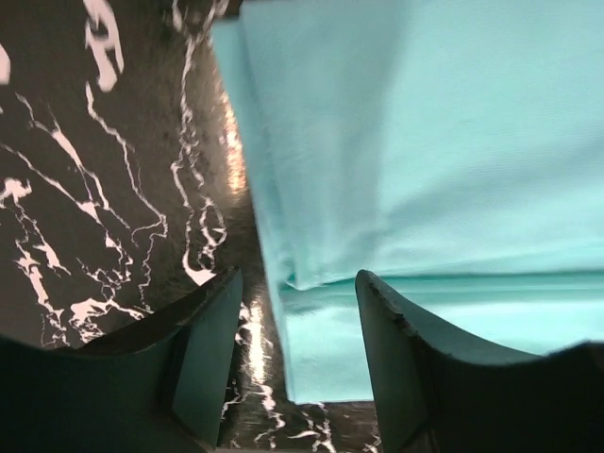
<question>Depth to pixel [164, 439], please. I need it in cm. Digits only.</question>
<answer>7.3</answer>
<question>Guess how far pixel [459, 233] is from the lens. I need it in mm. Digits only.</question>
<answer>168</answer>
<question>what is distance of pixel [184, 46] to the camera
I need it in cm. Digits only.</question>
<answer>13.7</answer>
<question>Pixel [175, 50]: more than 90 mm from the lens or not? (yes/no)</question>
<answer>Yes.</answer>
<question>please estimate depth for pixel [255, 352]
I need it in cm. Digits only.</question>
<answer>22.9</answer>
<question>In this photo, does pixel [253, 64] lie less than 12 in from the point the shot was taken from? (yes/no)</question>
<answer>Yes.</answer>
